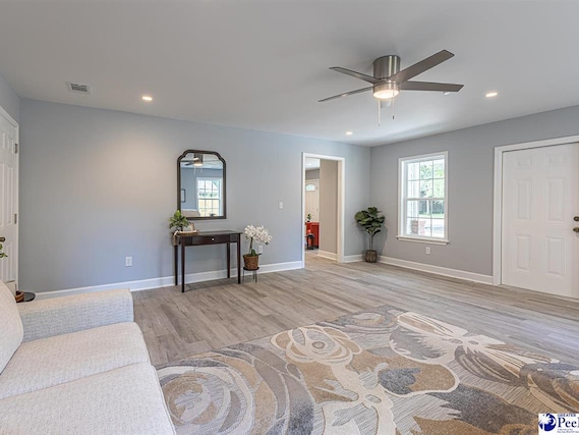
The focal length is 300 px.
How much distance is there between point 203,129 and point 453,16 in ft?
11.2

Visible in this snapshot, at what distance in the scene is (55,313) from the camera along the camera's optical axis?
63.2 inches

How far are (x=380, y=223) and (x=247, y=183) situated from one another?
292cm

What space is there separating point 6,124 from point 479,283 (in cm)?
625

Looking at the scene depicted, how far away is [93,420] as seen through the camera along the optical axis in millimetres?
906

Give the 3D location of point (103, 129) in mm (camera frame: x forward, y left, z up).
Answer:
(3727, 2407, 1128)

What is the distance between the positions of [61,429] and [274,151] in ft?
15.2

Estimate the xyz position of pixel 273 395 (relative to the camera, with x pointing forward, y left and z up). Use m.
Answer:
(1.80, 0.10, -1.08)

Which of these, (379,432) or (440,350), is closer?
(379,432)

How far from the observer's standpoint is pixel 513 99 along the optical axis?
3562 millimetres

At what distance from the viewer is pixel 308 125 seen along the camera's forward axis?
467 cm

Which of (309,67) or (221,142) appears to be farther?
(221,142)

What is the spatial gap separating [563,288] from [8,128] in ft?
22.1

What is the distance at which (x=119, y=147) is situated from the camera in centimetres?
383

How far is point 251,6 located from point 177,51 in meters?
0.84

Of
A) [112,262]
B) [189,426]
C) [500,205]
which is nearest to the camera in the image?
[189,426]

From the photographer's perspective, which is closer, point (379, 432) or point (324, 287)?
point (379, 432)

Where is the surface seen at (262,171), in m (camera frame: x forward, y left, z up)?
(5.01, 0.48, 0.78)

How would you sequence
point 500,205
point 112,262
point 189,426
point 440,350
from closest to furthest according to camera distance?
1. point 189,426
2. point 440,350
3. point 112,262
4. point 500,205

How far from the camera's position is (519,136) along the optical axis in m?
4.29

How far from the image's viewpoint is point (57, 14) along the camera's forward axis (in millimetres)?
1889

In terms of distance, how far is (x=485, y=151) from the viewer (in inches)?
183

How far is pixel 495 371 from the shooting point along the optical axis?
214 cm
